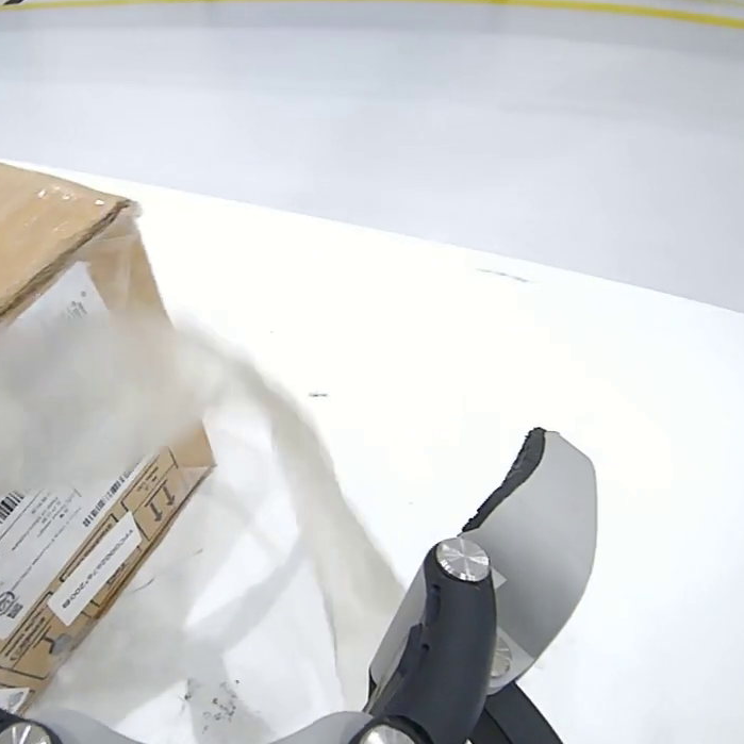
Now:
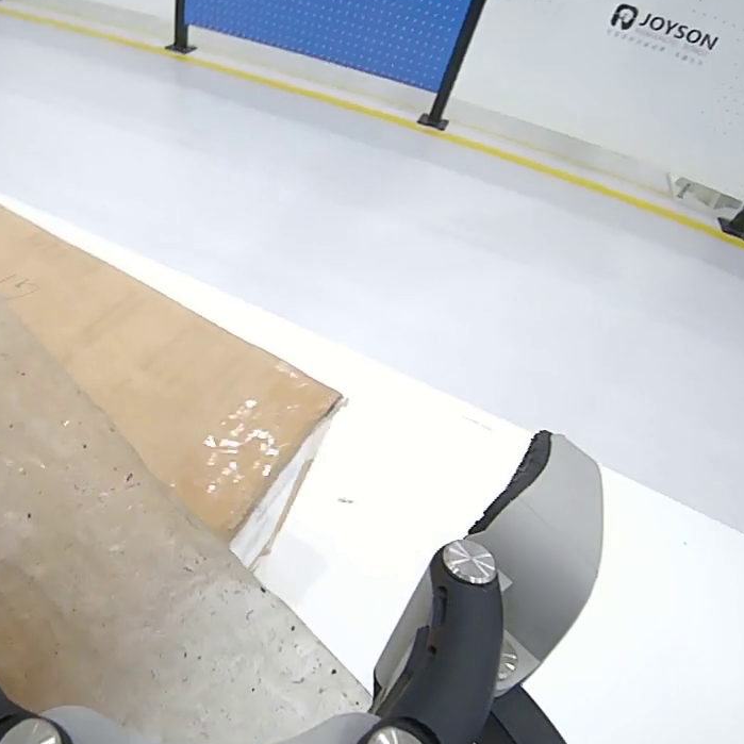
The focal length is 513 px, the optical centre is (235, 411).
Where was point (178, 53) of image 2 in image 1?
out of view
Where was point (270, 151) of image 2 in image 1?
[313, 70]
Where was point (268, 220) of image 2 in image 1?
[317, 144]
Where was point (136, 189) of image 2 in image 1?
[178, 146]
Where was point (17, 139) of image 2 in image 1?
[61, 126]
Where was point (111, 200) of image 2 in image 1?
[154, 163]
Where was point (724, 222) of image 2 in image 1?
out of view
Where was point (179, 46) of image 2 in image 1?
out of view
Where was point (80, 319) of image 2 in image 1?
out of view
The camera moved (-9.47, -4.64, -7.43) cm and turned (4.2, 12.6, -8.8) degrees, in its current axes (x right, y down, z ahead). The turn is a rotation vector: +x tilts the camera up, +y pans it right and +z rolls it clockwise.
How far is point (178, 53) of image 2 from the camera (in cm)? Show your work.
In image 1: out of view, so can't triangulate
Estimated depth ≈ 271.7 cm
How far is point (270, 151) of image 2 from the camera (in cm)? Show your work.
In image 1: (313, 70)
Lens distortion: too large to triangulate
Estimated depth ≈ 210.3 cm
